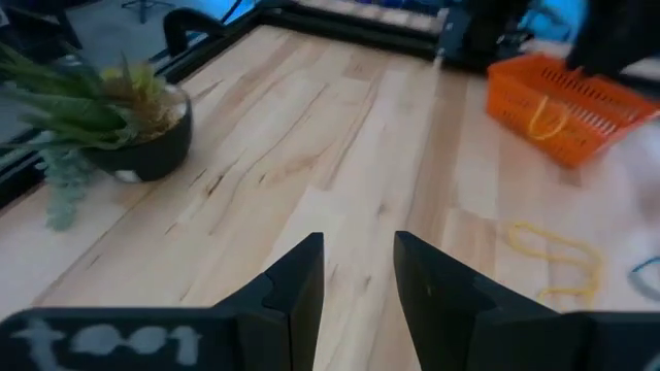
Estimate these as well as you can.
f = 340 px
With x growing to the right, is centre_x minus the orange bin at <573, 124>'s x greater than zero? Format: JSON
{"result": "no"}

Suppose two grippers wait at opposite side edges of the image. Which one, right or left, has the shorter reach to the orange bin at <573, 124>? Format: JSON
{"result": "right"}

